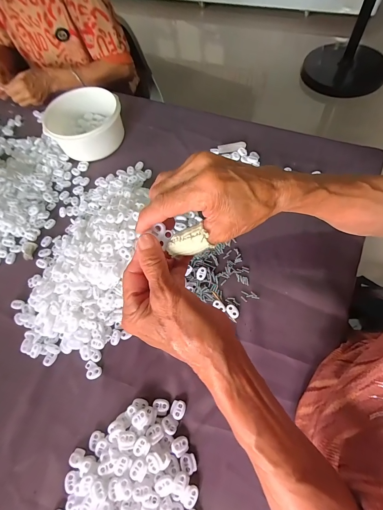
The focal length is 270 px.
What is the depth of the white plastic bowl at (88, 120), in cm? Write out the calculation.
Opposite edges: (42, 126), (124, 126)
Real size ≈ 17.8 cm
Size in the image = 124 - 42 = 82 px
Depth = focal length * real size / size in the image = 270 * 17.8 / 82 = 58.6 cm
